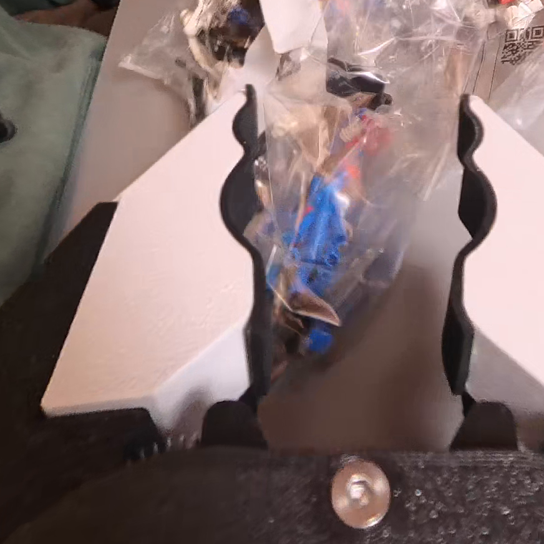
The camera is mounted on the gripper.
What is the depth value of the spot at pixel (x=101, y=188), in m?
About 0.306 m.

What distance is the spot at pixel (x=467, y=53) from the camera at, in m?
About 0.164 m.

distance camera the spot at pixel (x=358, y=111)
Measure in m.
About 0.164 m.

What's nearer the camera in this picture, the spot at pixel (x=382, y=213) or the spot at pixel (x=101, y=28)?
The spot at pixel (x=382, y=213).

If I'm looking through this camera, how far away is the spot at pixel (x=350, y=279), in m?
About 0.173 m.

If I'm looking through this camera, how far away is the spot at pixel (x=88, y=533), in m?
About 0.058 m.

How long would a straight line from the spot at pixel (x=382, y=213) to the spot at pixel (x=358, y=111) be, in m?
About 0.036 m.

